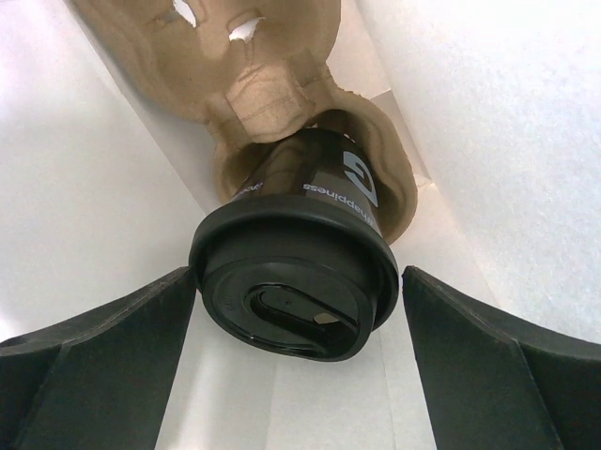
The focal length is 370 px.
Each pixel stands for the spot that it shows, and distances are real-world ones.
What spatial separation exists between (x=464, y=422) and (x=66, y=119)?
0.723 ft

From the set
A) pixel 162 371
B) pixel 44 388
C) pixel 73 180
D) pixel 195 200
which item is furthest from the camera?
pixel 195 200

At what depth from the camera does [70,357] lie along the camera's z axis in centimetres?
7.0

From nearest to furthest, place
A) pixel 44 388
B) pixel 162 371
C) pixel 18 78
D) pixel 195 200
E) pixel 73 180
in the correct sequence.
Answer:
pixel 44 388, pixel 162 371, pixel 18 78, pixel 73 180, pixel 195 200

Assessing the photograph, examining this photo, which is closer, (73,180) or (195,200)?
(73,180)

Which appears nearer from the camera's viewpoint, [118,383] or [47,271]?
[118,383]

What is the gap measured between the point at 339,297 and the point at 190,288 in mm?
58

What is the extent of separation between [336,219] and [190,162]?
0.139 metres

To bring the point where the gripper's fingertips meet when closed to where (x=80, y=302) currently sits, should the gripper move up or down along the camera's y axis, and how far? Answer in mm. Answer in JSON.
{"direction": "down", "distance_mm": 25}

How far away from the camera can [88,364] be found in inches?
3.00

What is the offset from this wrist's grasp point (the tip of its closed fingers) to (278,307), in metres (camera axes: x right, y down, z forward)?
(-0.008, 0.014, 0.006)

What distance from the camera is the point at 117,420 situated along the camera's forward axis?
0.088m

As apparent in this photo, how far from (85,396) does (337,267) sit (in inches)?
3.20

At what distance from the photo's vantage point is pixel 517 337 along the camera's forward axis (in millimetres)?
78

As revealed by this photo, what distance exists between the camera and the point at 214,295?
0.489 feet

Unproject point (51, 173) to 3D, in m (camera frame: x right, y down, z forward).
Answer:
(-0.133, -0.029, 0.195)

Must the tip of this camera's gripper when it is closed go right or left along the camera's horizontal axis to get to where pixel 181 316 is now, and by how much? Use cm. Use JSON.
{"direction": "left", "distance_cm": 4.2}

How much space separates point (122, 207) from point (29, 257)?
0.177ft

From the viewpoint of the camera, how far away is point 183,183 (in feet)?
0.771

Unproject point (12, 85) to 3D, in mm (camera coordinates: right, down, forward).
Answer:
(-140, -70, 177)

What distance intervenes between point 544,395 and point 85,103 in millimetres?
226

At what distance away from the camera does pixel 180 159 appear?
0.756 ft

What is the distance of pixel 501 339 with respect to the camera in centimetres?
7.7

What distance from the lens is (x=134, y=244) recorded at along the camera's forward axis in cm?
22.7

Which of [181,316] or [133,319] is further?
[181,316]

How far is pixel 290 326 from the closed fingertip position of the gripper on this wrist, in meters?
0.027

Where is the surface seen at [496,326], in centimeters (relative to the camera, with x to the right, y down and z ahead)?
(4.6, 2.3, 8.6)
